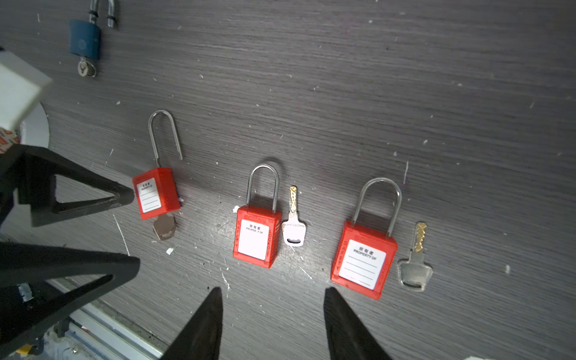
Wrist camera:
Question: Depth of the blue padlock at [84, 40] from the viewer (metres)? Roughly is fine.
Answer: 0.23 m.

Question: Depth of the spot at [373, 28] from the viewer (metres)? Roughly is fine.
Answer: 0.16 m.

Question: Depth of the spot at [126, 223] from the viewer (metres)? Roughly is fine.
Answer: 0.26 m.

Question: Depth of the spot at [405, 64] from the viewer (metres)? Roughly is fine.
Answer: 0.15 m.

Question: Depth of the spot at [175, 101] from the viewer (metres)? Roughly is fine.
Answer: 0.22 m.

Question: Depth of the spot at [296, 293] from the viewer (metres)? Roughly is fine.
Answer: 0.20 m.

